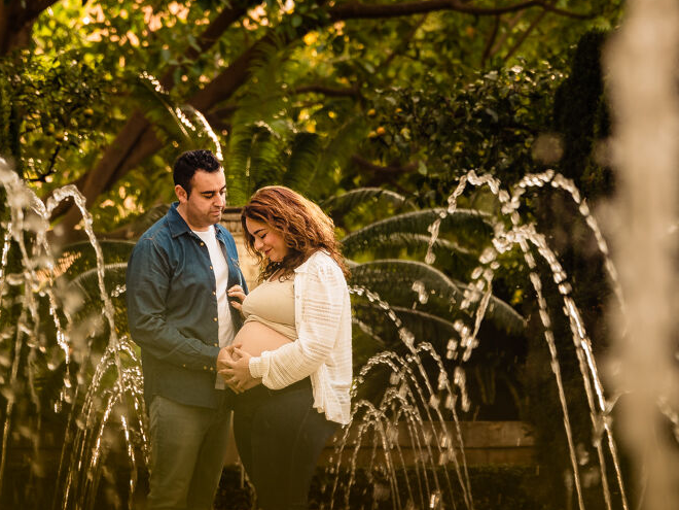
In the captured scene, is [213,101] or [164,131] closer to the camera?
[164,131]

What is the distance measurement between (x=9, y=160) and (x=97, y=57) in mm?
8277

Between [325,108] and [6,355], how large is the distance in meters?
7.83

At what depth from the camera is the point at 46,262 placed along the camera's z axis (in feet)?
29.2

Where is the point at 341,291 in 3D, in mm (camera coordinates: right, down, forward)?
(6, 144, 4684)

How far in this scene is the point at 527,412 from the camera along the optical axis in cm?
968

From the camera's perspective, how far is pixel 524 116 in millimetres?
11824

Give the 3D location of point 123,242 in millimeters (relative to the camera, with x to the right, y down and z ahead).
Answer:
(-2216, -127, 11984)

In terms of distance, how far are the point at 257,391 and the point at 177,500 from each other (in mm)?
657

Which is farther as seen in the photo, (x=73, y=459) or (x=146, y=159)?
(x=146, y=159)

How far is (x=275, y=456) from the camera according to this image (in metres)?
4.62

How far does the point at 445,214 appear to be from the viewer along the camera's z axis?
464 inches

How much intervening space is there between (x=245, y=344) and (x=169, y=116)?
798 cm

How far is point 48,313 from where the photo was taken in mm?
10719

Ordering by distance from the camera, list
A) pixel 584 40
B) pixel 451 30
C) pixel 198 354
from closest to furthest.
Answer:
pixel 198 354
pixel 584 40
pixel 451 30

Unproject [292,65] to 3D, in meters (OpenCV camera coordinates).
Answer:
(-0.72, -2.91, 18.00)

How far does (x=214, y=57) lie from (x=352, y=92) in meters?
2.42

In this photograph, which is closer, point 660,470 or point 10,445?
point 660,470

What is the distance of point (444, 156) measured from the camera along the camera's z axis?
478 inches

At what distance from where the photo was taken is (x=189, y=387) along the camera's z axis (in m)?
4.94

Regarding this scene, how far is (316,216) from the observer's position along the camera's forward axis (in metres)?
4.75

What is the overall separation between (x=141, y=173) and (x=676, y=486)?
1377 cm

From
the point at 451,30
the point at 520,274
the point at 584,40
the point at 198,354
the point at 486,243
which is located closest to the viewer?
the point at 198,354
